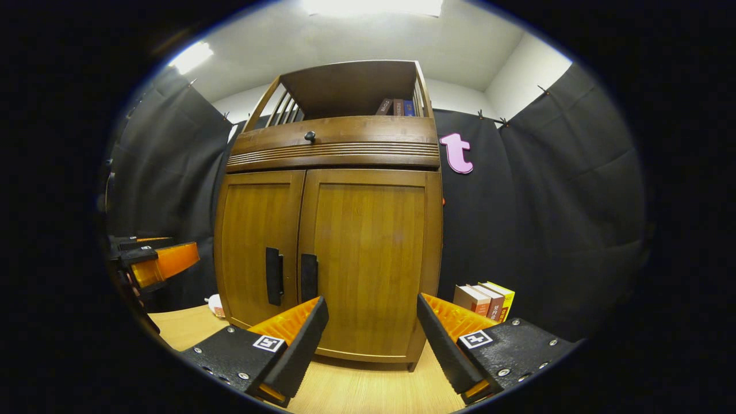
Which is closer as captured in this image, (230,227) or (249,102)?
(230,227)

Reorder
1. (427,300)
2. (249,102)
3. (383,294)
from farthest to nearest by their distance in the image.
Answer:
(249,102)
(383,294)
(427,300)

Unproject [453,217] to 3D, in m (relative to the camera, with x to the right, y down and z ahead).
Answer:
(0.435, 0.033, 0.885)

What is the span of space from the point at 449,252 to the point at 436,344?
2.839ft

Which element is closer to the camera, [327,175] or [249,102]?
[327,175]

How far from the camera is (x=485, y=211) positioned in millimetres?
867

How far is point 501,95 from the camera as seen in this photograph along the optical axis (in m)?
1.26

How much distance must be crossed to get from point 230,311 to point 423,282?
1.915 ft

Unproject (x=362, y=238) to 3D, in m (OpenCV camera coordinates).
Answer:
(-0.014, 0.061, 0.356)

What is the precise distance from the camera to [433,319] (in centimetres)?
10.1

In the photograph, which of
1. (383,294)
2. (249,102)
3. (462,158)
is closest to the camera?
(383,294)

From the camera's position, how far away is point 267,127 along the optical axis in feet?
1.45

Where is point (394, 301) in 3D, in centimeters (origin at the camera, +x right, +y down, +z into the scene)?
(4.9, 20.4, 32.7)

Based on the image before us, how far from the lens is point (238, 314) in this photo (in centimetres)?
36.6

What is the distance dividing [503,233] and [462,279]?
1.241 feet

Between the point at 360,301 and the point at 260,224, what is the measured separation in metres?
0.31

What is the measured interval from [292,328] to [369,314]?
28.9cm

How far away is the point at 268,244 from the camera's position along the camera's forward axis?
0.39 metres

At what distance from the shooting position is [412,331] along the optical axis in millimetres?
309

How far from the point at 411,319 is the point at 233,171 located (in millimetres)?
635

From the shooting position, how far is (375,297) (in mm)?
334

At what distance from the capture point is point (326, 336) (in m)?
0.33

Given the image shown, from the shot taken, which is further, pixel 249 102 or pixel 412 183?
pixel 249 102
